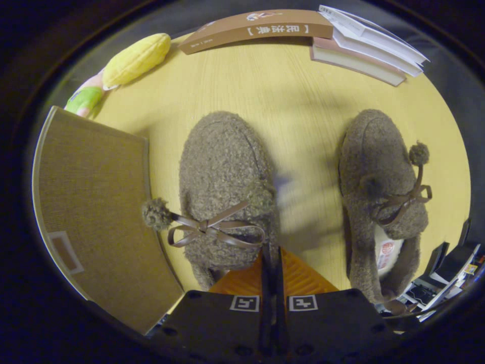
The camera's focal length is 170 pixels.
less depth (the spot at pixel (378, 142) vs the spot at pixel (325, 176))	the spot at pixel (378, 142)
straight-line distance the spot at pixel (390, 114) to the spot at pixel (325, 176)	16 cm
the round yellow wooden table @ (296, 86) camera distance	17 cm
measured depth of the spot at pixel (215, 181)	13 cm
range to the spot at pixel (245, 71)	19 cm
